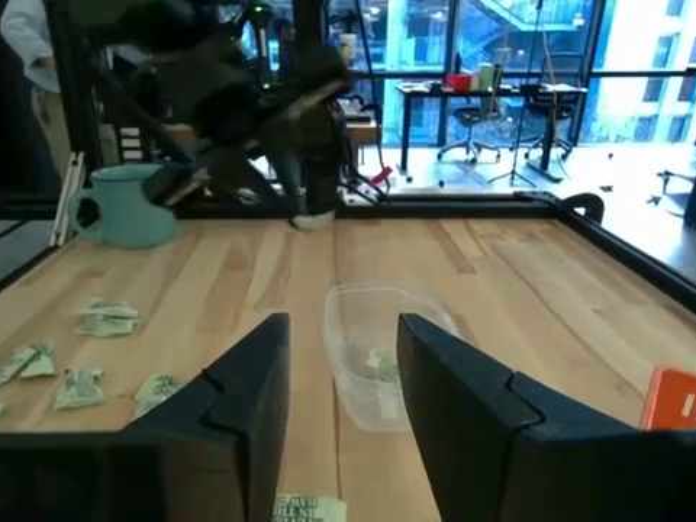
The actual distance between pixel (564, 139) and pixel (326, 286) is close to 4.07 meters.
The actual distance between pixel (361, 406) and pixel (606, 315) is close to 0.28 meters.
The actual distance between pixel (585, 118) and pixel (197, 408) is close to 4.72 meters.
